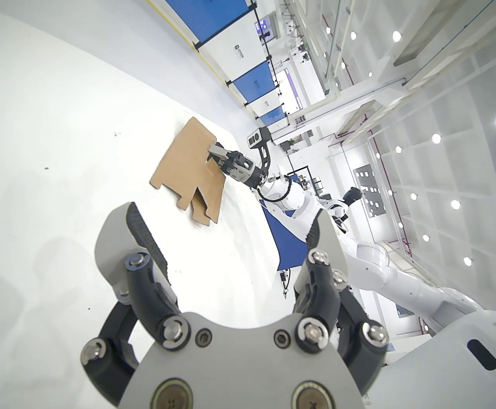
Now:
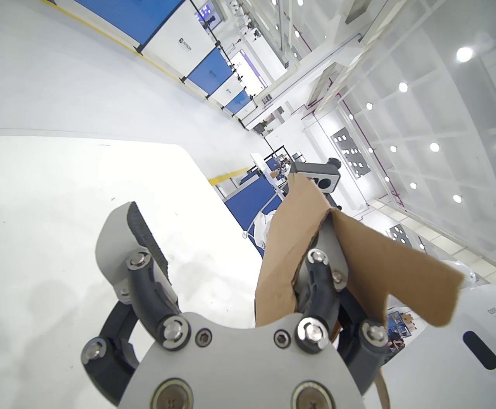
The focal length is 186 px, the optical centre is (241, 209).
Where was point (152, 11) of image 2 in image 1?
[218, 15]
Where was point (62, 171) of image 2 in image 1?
[157, 118]
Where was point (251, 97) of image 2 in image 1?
[285, 114]
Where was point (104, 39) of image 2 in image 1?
[169, 28]
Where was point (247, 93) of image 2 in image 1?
[283, 110]
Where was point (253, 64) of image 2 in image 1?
[293, 85]
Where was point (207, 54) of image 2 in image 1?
[256, 65]
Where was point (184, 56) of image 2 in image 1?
[235, 62]
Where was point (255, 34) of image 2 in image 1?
[304, 57]
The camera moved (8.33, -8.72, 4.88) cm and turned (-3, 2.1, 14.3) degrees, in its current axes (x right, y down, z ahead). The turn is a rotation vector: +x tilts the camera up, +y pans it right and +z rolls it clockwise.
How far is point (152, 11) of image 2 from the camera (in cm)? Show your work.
Match in image 1: (218, 15)
Lens distortion: too large to triangulate
Estimated depth ~ 235.3 cm
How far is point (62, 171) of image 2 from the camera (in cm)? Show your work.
Match in image 1: (157, 118)
Lens distortion: too large to triangulate
Estimated depth ~ 29.9 cm
